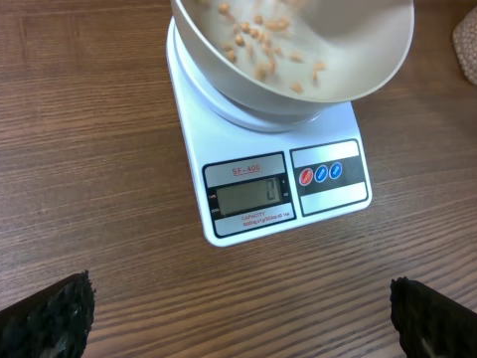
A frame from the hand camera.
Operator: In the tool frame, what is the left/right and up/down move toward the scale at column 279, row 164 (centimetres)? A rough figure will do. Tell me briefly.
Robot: The gripper should go 2 centimetres right and 3 centimetres down.
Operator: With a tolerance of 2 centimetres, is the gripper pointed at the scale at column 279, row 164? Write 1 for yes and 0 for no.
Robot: 0
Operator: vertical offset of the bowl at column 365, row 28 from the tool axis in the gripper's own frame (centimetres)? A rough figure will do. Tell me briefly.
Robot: Go 7 centimetres up.
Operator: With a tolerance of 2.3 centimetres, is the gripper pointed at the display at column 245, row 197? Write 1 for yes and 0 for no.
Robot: 0
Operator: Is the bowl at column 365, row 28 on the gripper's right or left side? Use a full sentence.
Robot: The bowl at column 365, row 28 lies to the gripper's right.
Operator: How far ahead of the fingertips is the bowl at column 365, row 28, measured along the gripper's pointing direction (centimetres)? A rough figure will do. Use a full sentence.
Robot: Counting only the direction the gripper points, the bowl at column 365, row 28 is ahead of the jaw tips by 20 centimetres.
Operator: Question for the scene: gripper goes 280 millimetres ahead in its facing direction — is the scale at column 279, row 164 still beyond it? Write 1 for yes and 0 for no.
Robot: 0
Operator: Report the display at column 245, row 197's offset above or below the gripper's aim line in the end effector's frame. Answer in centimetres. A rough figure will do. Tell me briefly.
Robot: Shift 5 centimetres down.
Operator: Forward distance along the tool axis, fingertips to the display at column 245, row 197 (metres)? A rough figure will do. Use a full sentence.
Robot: In the gripper's forward direction, the gap from the tips to the display at column 245, row 197 measures 0.14 metres.
